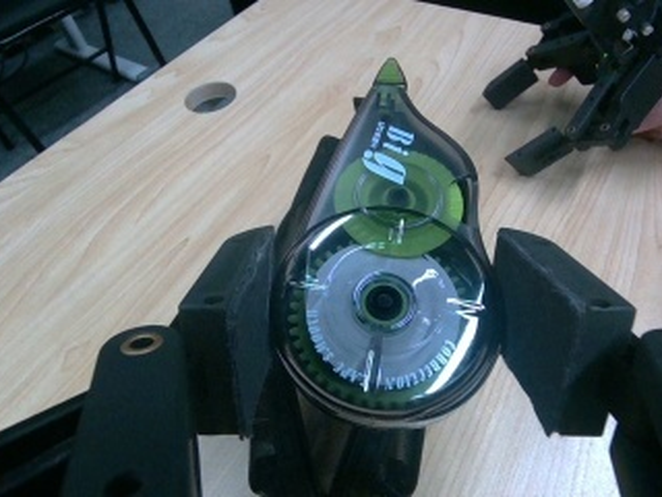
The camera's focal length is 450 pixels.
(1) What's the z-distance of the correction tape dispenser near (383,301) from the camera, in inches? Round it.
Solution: 4 inches
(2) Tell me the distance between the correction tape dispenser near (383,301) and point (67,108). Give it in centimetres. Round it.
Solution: 174 centimetres
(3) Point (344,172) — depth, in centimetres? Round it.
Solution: 11 centimetres
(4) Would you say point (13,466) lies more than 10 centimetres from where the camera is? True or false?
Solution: False
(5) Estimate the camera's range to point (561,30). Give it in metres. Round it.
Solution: 0.33 metres
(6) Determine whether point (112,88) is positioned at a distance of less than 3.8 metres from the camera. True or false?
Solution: True
